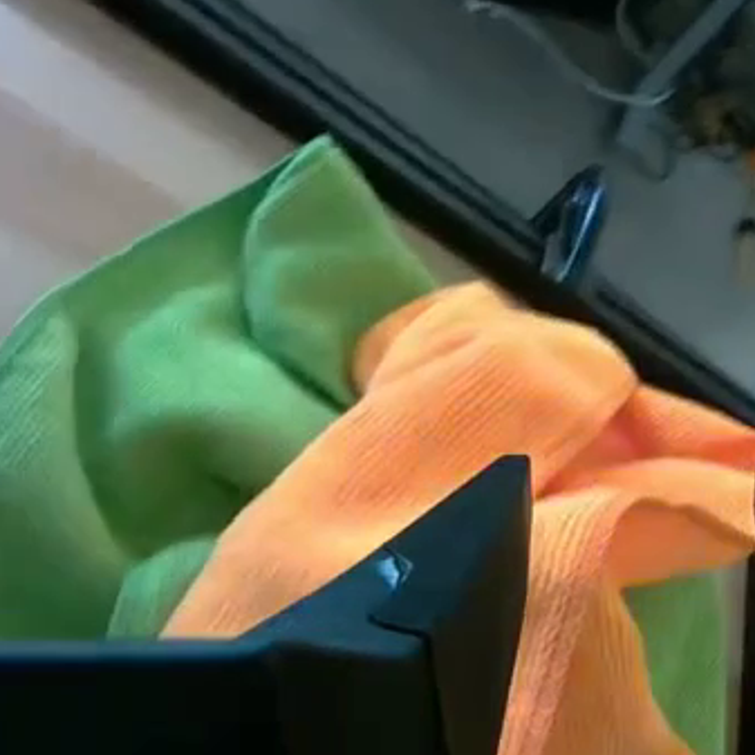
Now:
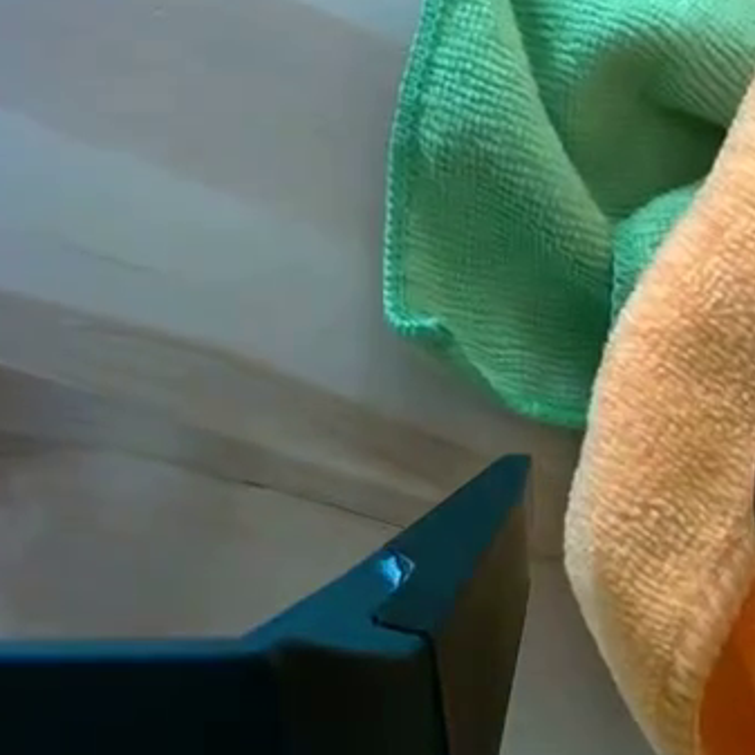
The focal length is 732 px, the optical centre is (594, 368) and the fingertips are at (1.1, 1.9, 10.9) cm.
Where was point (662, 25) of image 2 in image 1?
[216, 414]
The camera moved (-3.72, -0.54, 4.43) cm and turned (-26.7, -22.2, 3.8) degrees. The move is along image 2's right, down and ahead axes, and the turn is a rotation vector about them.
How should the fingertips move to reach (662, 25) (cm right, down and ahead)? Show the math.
In image 1: (216, 414)
Lens distortion: small
With the camera's turn undone = (216, 414) rotated by (26.7, 22.2, -3.8) degrees = (510, 83)
Disparity in x = 510 - 662 = -152 px
Pixels from centre = 510 - 594 = -84 px
Depth = (focal length · move right - pixels from centre · move ahead) / disparity = (732 · (-3.72) - (-84) · 4.43) / (-152) = (-2723.04 - (-372.12)) / (-152) = -2350.92 / (-152) = 15.5 cm
Right of the camera = (x - centre x) · depth / focal length = (662 - 594) · 15.5 / 732 = 1.4 cm
Down from the camera = (y - centre y) · depth / focal length = (25 - 368) · 15.5 / 732 = -7.3 cm
Offset = (right, down, depth) - fingertips = (1.4, -7.3, 15.5) - (1.1, 1.9, 10.9) = (0.3, -9.2, 4.6) cm
Between the fingers? no
